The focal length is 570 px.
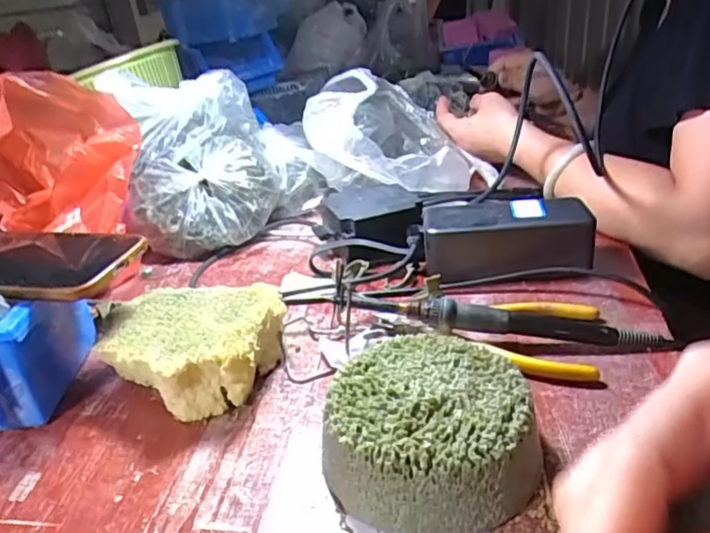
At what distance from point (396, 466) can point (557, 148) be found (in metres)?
0.404

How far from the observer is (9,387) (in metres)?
0.342

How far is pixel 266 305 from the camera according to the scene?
0.381 metres

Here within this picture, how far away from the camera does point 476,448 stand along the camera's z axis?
0.822 feet

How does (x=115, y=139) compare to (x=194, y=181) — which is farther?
(x=194, y=181)

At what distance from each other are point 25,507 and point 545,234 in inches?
15.07

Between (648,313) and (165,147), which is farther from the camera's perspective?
(165,147)

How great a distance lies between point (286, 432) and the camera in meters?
0.331

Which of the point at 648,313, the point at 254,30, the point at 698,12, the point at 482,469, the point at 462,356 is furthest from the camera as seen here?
the point at 254,30

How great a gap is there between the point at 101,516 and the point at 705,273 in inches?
18.14

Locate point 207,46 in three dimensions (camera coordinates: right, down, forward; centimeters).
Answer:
(-23.8, -35.6, 92.1)

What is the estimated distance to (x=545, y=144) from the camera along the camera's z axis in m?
0.552

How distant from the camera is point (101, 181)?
469 millimetres

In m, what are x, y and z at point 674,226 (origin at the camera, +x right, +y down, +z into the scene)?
(0.253, -0.031, 0.449)

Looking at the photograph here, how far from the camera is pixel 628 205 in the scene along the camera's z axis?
0.476 meters

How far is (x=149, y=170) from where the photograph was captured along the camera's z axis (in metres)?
0.559

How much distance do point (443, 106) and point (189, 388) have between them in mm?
496

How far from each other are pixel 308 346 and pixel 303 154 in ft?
0.906

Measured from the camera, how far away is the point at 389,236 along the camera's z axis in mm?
478

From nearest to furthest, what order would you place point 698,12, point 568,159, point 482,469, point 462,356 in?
point 482,469 < point 462,356 < point 698,12 < point 568,159

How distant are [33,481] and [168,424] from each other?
0.076 meters

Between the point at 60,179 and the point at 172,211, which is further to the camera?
the point at 172,211

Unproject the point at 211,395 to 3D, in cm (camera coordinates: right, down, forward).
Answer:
(-8.7, 7.9, 34.7)
